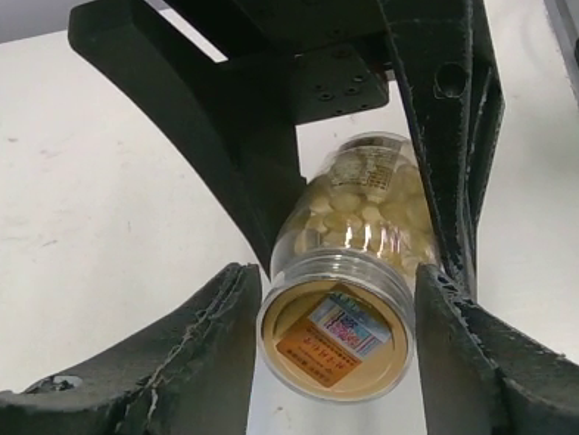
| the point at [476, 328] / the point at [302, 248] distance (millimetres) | 68 |
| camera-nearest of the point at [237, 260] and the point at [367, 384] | point at [367, 384] |
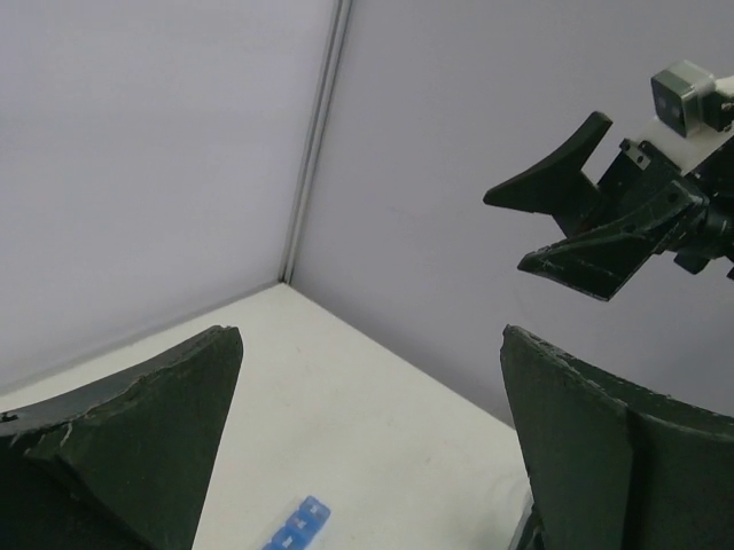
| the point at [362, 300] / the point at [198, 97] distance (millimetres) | 547 |
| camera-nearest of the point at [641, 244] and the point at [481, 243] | point at [641, 244] |
